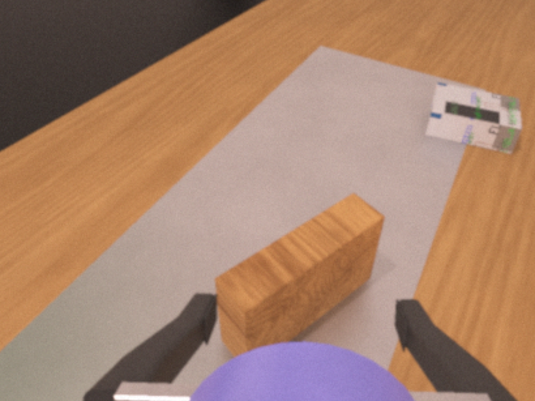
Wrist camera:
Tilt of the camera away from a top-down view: 45 deg
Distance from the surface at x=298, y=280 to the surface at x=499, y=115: 28 centimeters
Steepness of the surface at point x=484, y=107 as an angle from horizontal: 0 deg
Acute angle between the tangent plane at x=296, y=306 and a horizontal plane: 90 deg
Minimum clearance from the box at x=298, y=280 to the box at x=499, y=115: 18 centimeters
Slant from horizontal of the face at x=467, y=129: 90 deg
